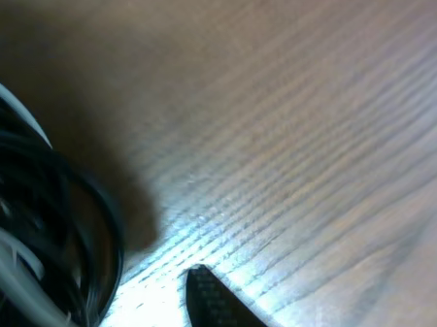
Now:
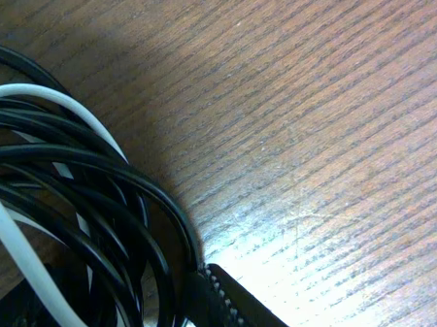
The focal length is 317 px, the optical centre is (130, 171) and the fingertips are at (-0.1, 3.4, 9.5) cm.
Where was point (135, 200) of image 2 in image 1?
[55, 177]
